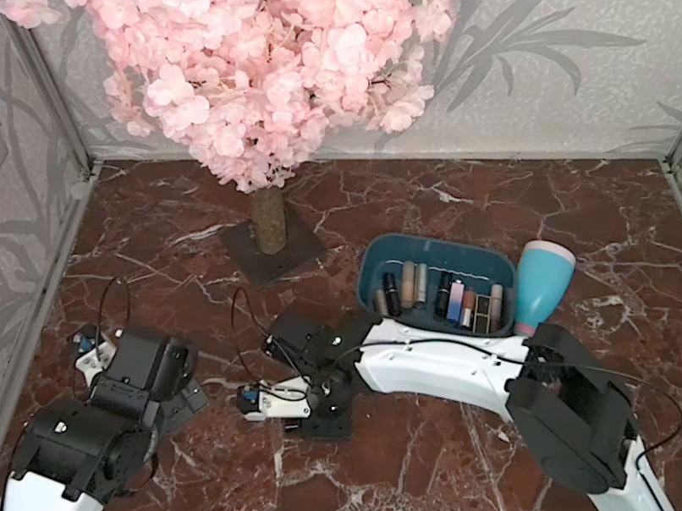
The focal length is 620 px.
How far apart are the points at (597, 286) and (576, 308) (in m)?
0.061
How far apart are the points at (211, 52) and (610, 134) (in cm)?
87.6
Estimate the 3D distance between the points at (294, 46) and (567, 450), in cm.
48.7
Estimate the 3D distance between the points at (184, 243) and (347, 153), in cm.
37.3
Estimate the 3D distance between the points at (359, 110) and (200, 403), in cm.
38.8
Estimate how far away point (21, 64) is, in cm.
105.7
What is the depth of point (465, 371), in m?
0.565
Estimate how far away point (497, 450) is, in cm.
87.4
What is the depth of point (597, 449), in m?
0.522
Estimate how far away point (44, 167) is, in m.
1.144
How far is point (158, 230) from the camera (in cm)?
112.7
